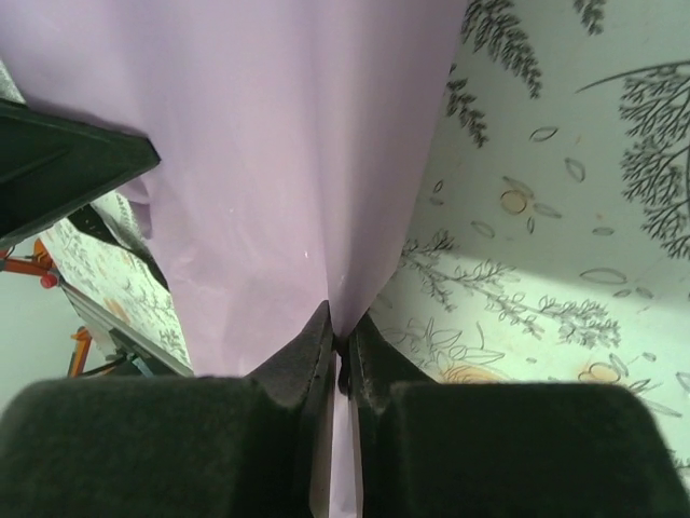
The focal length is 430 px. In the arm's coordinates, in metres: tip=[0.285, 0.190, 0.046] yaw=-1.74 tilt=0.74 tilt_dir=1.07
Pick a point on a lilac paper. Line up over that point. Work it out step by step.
Lilac paper: pixel (286, 112)
Going straight down, the gripper lands at: (397, 267)
Error right in the picture: about -0.042 m
Error up in the picture: about 0.056 m
Picture right, in the arm's axes = (cos(yaw), sin(yaw)) = (cos(-1.74), sin(-1.74)) = (-0.168, -0.986)
Picture up, in the arm's axes = (-sin(yaw), cos(yaw)) = (0.986, -0.168)
Move = error right * picture right + error up * picture up = -0.042 * (-0.168, -0.986) + 0.056 * (0.986, -0.168) = (0.062, 0.032) m
Goal = tip + move = (0.285, 0.190) + (0.062, 0.032) = (0.347, 0.222) m
Length of the move = sqrt(0.062^2 + 0.032^2) = 0.070 m
Lined up already (within 0.02 m)? 0.070 >= 0.02, so no
